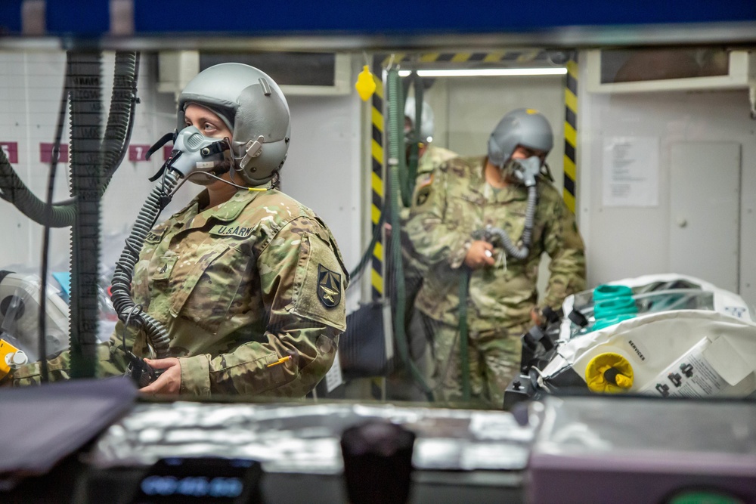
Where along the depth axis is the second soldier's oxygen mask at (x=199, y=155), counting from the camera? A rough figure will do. approximately 2.8m
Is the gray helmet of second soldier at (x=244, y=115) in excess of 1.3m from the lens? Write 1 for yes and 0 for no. 1
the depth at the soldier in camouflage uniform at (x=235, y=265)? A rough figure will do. approximately 2.8m
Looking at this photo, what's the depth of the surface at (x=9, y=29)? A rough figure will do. approximately 2.5m
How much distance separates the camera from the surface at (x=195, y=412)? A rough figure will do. approximately 2.7m
